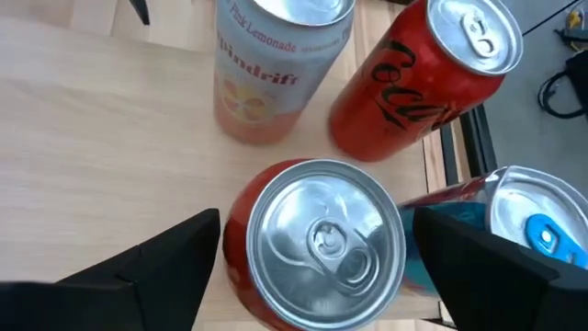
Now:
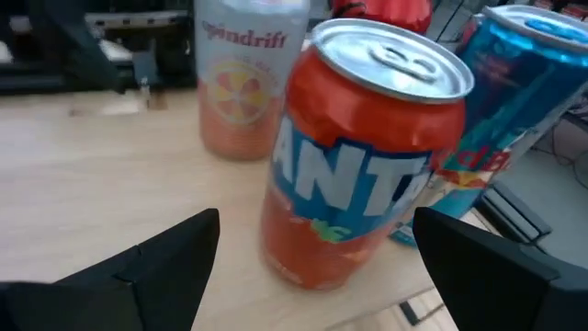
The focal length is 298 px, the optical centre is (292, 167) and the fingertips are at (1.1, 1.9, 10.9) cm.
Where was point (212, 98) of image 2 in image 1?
[221, 93]
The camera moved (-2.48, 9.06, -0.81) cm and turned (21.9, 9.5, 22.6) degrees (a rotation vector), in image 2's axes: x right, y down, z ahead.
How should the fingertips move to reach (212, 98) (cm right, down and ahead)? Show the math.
Same point in image 1: (221, 93)
Lens distortion: small
With the camera's turn undone = (221, 93) rotated by (-21.9, -9.5, -22.6) degrees = (165, 250)
Disparity in y = 250 − 98 = 152 px
Pixels from centre = 250 − 167 = 83 px
Depth = (focal length × move down − pixels from centre × move ahead) ÷ disparity = (298 × 9.06 − 83 × (-0.81)) ÷ 152 = (2699.88 − (-67.23)) ÷ 152 = 2767.11 ÷ 152 = 18.2 cm
Right of the camera = (x − centre x) × depth ÷ focal length = (212 − 292) × 18.2 ÷ 298 = -4.9 cm
Down from the camera = (y − centre y) × depth ÷ focal length = (98 − 167) × 18.2 ÷ 298 = -4.2 cm
Offset = (right, down, depth) − fingertips = (-4.9, -4.2, 18.2) − (1.1, 1.9, 10.9) = (-6.0, -6.1, 7.3) cm
Between the fingers? no
